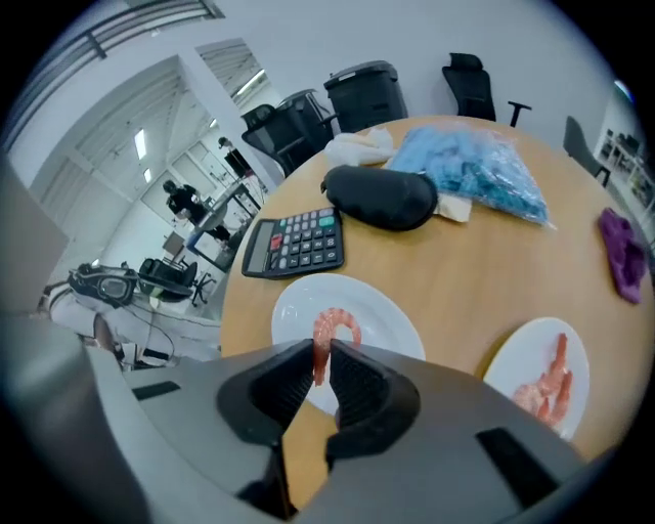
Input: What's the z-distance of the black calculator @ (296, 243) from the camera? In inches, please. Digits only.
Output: 8.7
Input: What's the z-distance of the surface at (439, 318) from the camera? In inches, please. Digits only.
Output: 4.8
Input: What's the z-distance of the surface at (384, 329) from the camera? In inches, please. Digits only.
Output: 5.1
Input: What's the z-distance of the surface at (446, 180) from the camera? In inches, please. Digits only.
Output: 6.1
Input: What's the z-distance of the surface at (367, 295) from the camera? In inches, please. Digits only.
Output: 5.8
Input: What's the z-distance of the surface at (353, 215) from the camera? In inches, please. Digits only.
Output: 8.2
